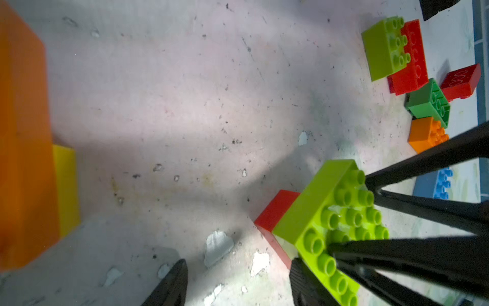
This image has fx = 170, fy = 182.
How far do the arm's fingertips sit from the green-orange block @ (331, 214)?
=> 5.5 centimeters
Which is nearer the fingertip pads, the green brick @ (384, 41) or the orange brick @ (426, 134)?
=> the green brick
